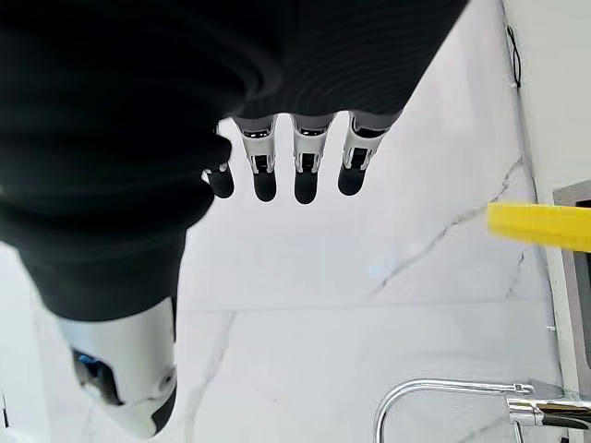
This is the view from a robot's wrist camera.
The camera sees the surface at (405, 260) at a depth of 61.9 centimetres.
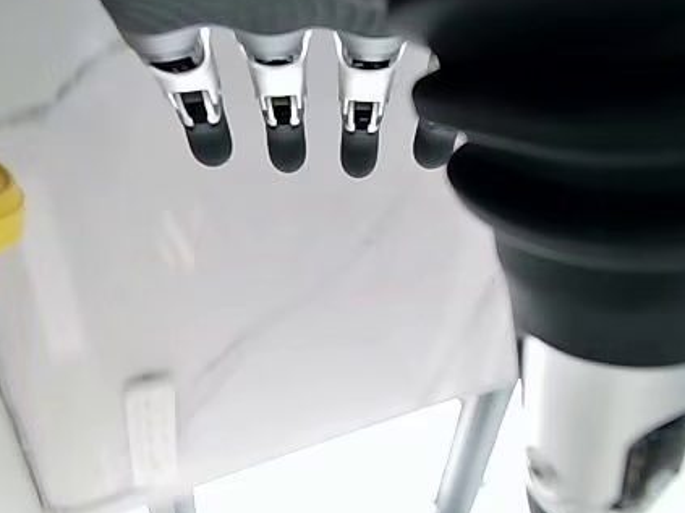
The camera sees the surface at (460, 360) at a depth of 110.3 centimetres.
